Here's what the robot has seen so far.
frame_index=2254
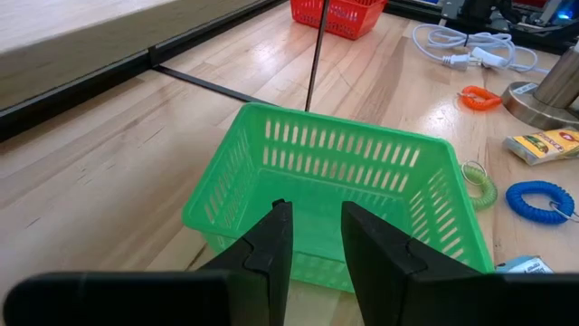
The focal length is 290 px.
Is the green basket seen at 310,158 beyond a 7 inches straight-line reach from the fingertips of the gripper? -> no
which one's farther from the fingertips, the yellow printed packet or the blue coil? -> the yellow printed packet
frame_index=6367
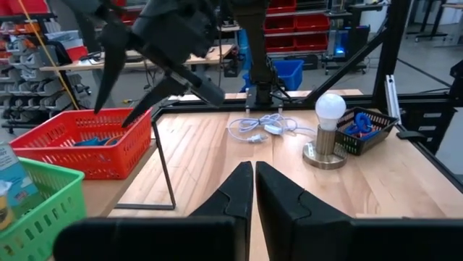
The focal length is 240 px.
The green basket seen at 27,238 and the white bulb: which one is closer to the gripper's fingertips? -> the green basket
